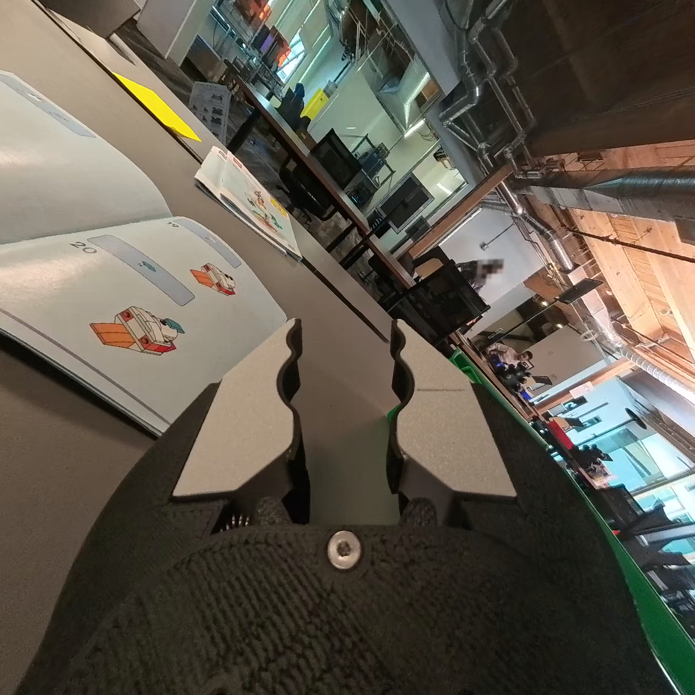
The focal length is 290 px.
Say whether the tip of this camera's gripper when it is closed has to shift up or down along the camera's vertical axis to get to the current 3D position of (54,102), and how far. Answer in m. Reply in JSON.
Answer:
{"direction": "up", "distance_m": 0.170}

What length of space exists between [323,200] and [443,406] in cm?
301.3

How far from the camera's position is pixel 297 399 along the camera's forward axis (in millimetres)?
215

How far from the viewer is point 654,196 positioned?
8.098 feet

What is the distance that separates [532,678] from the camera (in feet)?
0.124

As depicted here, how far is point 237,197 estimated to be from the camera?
364mm

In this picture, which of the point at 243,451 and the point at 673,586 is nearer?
the point at 243,451

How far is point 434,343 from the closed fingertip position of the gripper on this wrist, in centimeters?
213.8

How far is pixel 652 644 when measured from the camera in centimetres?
22.5

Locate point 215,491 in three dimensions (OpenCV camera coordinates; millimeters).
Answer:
(-29, 31, 63)

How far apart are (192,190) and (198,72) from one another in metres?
5.988

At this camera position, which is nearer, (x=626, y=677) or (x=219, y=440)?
(x=626, y=677)

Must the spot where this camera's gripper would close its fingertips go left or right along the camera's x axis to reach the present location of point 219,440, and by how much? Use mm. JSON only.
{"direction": "left", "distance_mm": 32}

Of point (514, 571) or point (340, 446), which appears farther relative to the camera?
point (340, 446)

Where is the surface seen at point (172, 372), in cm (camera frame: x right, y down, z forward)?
(-8.6, 1.2, 14.4)

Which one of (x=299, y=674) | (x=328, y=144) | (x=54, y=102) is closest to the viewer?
(x=299, y=674)

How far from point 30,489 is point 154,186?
0.744 ft

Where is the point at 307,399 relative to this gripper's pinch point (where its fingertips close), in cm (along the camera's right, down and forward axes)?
(-3.1, 5.3, 7.2)

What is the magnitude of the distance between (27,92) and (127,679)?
32.3 centimetres

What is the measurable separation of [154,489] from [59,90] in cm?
34.5

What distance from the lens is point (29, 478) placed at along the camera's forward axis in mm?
90

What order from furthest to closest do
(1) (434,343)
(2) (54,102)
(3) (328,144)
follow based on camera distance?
1. (3) (328,144)
2. (1) (434,343)
3. (2) (54,102)

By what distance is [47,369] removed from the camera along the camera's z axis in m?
0.112

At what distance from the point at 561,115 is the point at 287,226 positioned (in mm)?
4984

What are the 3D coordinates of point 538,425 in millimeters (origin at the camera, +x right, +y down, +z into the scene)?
(3269, 1342, 4991)

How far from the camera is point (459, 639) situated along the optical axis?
41 mm

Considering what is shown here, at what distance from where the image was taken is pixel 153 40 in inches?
143.11
